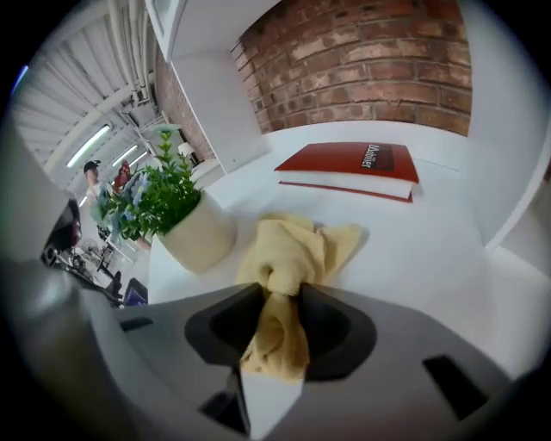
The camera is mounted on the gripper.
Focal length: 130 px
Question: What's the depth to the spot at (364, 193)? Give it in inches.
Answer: 7.3 inches

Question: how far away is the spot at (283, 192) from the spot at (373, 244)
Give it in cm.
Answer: 18.5 centimeters

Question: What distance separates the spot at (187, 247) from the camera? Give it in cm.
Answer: 14.7 centimeters

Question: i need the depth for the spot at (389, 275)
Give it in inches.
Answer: 3.9 inches

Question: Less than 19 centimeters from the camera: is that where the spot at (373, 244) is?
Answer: yep

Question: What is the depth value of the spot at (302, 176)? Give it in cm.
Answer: 24.1 centimeters

